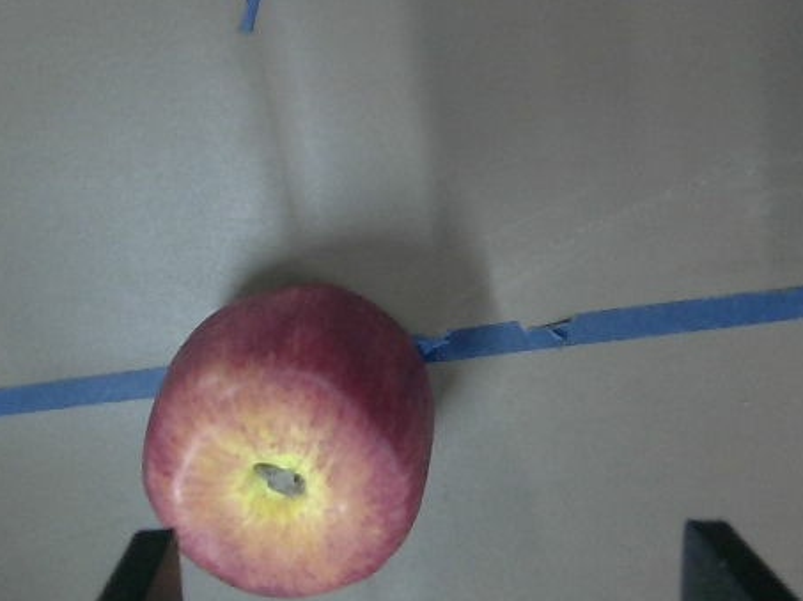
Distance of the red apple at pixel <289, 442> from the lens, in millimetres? 189
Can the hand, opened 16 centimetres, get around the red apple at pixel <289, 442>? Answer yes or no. Yes.
